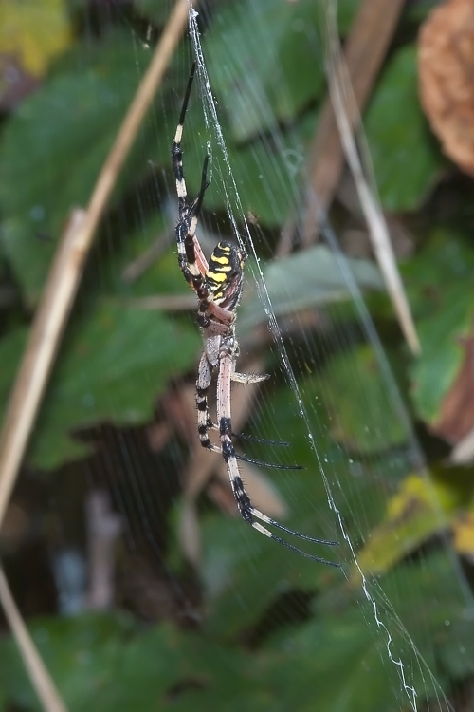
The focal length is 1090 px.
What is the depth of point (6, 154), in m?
0.155
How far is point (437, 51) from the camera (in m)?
0.135
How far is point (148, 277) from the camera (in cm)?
16.2
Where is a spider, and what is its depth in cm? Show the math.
Position in the image: (221, 340)
Opposite edges: (194, 63), (263, 534)
Span in pixels = √((263 − 194)² + (534 − 63)²) = 476 px
Real span ≈ 5.6 cm
Depth = focal length × real span ÷ span in pixels = 1090 × 5.6 ÷ 476 = 12.8 cm
